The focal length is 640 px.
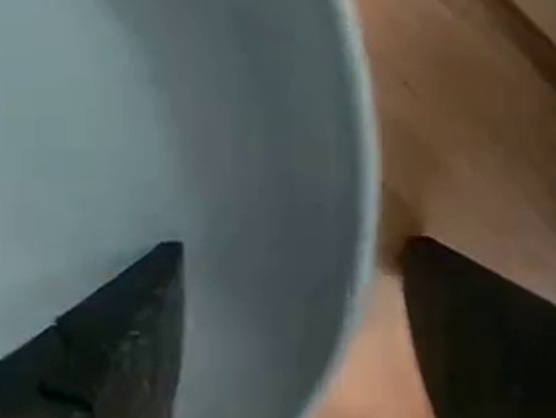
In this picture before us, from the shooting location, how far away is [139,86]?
0.090 metres

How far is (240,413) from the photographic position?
0.108 meters

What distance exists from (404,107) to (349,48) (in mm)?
21

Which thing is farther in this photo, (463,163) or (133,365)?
(463,163)

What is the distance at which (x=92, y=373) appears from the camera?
0.063 meters

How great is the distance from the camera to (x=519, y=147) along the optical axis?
9.9cm

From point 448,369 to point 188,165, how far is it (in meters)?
0.047

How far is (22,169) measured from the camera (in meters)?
0.098

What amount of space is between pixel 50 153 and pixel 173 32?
29 millimetres

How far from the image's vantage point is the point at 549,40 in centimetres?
9.0

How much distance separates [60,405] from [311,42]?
0.163ft

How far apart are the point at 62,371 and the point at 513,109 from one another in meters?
0.071

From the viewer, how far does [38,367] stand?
6.4 cm

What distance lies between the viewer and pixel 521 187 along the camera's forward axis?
10.3 cm

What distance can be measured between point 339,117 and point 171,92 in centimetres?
2.5

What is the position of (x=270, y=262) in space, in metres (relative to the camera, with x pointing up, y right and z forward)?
(-0.008, -0.001, 0.099)

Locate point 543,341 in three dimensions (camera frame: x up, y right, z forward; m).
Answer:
(-0.014, 0.028, 0.073)

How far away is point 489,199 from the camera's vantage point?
10.4cm

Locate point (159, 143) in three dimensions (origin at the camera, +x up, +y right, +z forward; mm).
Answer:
(10, -18, 95)

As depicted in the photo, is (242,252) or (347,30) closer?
(347,30)
